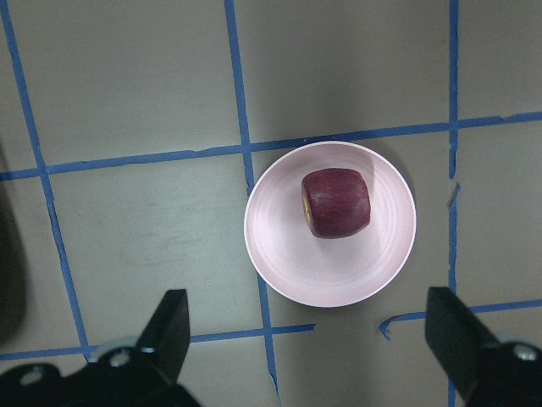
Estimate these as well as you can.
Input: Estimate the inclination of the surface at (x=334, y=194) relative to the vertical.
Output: 61°
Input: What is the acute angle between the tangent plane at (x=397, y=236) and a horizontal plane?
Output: 38°
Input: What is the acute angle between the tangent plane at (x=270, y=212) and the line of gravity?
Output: 73°
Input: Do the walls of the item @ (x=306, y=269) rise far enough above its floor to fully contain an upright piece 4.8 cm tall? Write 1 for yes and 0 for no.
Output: 0
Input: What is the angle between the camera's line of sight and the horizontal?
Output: 76°
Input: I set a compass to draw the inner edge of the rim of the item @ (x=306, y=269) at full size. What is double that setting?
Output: 19.0 cm
